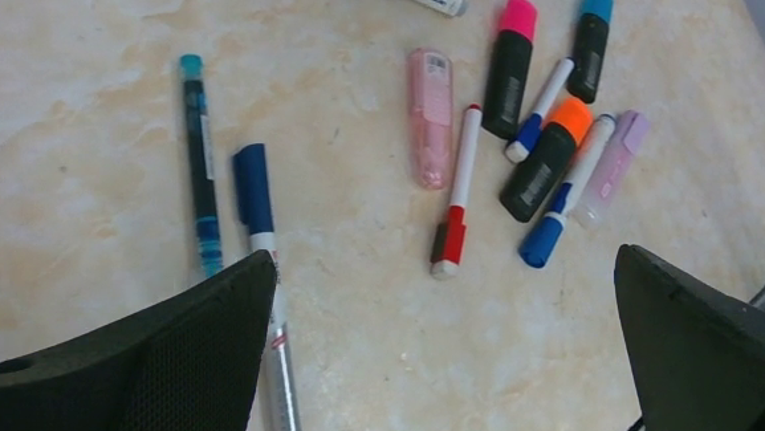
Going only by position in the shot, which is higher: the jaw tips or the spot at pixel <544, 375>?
the jaw tips
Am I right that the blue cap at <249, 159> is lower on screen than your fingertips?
no
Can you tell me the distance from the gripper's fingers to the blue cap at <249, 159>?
approx 14.3 cm
